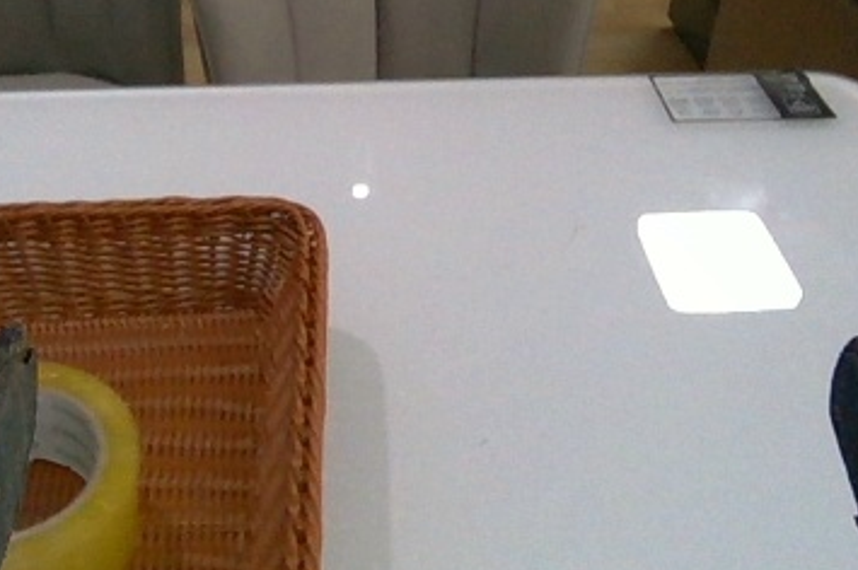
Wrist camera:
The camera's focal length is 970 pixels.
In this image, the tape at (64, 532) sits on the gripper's left.
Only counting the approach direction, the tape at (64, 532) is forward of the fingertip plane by 0.180m.
